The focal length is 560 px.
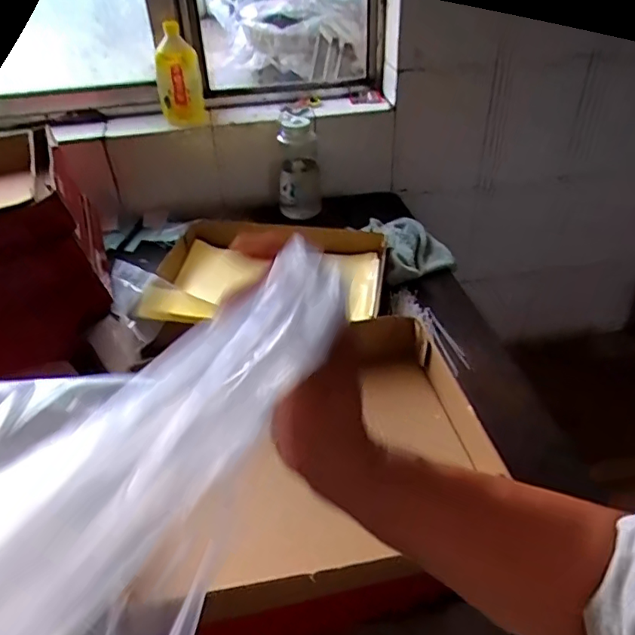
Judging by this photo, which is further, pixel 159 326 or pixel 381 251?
pixel 381 251

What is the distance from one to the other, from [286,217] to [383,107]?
0.414 metres

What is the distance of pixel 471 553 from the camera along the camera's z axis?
328 millimetres

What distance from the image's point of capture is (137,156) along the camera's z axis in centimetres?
138.7

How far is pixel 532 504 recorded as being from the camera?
1.108 ft

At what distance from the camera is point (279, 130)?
1.395 m

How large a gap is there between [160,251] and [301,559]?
95.6 cm

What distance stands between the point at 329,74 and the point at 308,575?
1938 mm

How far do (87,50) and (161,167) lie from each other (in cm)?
31.9

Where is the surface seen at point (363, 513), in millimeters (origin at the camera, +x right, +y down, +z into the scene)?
(27, 115, 325)

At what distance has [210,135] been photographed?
139.1 cm

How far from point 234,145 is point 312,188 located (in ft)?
0.738

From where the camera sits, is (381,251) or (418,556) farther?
(381,251)

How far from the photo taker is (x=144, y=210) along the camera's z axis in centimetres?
149.5

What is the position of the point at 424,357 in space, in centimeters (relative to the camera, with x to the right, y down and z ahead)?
(16.1, 6.0, 83.1)

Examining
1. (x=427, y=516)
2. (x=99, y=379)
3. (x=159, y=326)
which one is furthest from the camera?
(x=159, y=326)

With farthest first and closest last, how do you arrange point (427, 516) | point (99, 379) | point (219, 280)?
point (219, 280) → point (427, 516) → point (99, 379)

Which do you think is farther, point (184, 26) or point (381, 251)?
point (184, 26)

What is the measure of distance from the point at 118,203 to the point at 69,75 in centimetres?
32.8

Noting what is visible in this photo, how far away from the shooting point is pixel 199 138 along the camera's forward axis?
4.480ft

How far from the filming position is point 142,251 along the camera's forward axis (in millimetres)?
1353

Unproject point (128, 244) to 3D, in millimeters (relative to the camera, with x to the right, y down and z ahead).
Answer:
(-467, -180, 1373)

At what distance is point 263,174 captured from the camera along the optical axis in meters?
1.430
